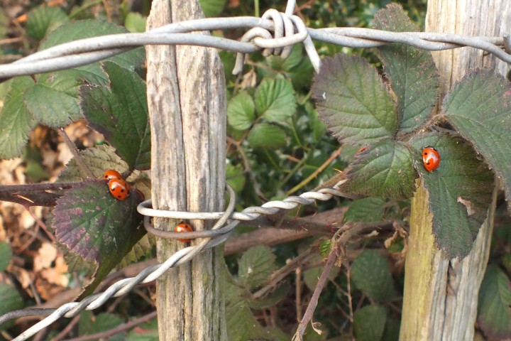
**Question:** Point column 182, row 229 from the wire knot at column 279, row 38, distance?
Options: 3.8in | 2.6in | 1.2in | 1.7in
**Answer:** 2.6in

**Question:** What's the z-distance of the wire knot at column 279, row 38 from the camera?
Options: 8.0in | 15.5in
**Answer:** 8.0in

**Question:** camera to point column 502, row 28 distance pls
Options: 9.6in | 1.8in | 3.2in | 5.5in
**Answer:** 9.6in

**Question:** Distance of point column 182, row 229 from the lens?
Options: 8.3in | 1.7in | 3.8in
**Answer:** 8.3in

